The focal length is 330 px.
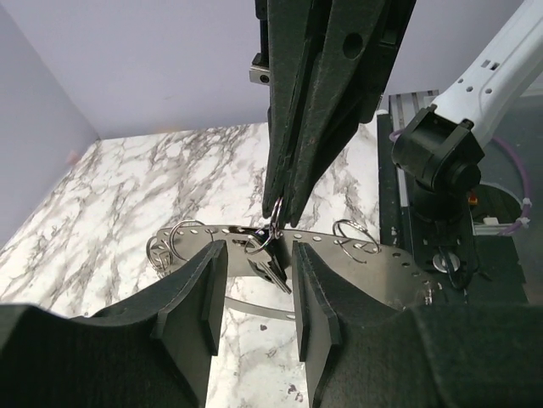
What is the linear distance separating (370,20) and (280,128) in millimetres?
54

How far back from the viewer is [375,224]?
1.561 feet

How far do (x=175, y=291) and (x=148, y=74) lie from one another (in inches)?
29.65

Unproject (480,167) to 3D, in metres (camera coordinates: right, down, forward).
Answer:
(0.313, -0.061, 0.499)

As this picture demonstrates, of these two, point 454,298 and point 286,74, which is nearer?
point 286,74

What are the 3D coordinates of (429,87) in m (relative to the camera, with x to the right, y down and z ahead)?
(0.305, -0.237, 0.647)

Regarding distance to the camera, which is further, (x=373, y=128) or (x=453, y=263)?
(x=373, y=128)

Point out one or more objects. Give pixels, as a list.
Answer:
- small dark key [271,266]

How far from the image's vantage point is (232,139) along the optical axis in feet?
2.329

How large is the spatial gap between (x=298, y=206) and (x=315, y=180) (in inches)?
0.82

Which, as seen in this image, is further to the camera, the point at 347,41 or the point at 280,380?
the point at 280,380

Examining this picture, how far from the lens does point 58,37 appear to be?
69.5cm

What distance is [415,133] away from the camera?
37.5 cm

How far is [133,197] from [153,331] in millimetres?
642

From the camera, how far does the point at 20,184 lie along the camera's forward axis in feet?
2.272

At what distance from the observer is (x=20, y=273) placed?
22.97 inches

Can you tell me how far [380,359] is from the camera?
1.94 inches

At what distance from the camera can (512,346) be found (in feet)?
0.104
